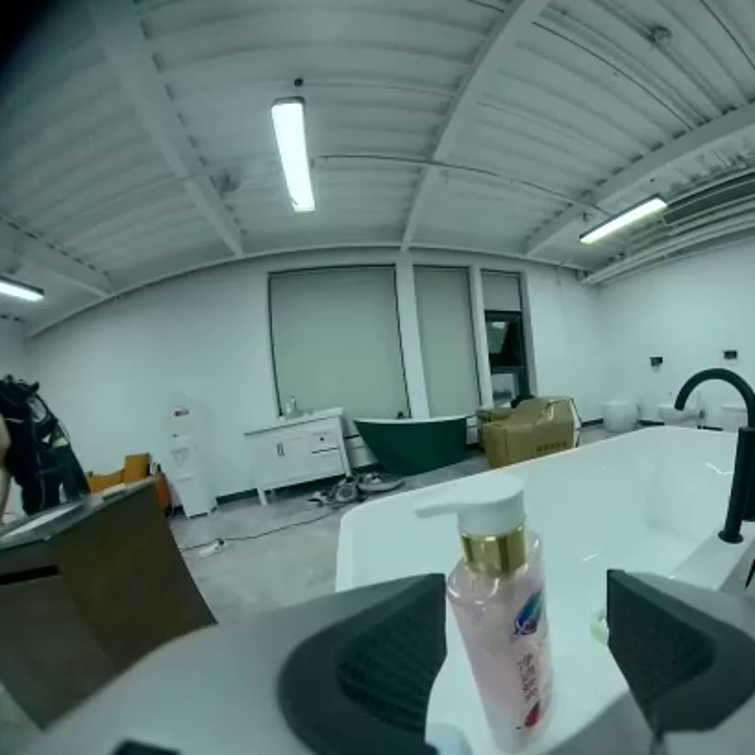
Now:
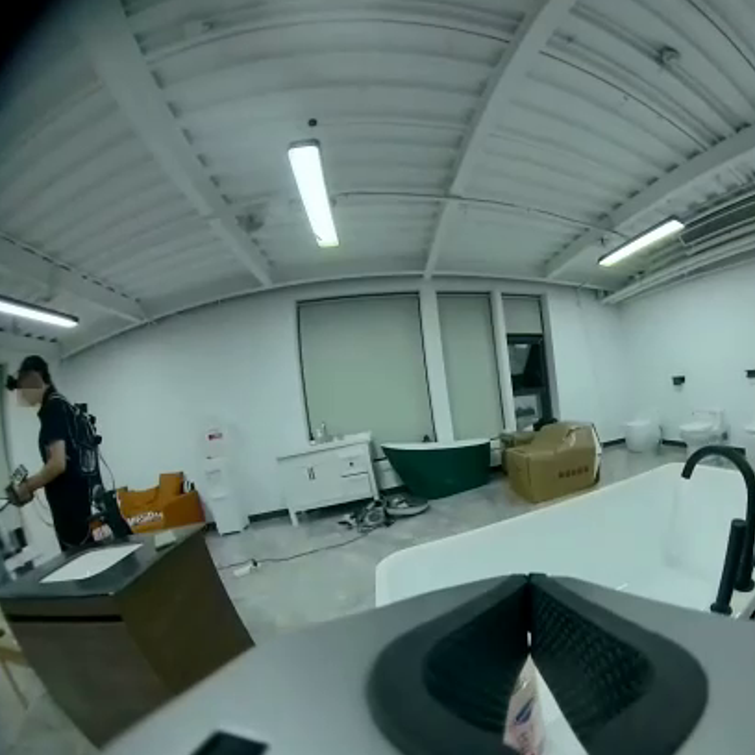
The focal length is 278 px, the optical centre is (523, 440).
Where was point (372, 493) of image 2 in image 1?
[344, 469]
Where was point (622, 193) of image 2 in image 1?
[607, 169]
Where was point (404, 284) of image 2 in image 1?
[380, 255]
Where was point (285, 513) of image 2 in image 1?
[254, 493]
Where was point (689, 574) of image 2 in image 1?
[675, 536]
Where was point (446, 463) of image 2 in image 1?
[421, 438]
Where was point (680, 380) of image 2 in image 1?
[657, 360]
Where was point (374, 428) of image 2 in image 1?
[347, 404]
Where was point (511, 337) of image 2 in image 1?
[489, 314]
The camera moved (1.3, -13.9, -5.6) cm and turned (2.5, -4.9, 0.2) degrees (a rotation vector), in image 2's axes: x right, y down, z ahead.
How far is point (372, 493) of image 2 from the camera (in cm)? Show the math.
Match in image 1: (344, 469)
Lens distortion: too large to triangulate
Depth by eye ≈ 272.0 cm
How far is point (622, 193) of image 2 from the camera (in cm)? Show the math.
Match in image 1: (607, 169)
Lens distortion: too large to triangulate
Depth by eye ≈ 205.9 cm
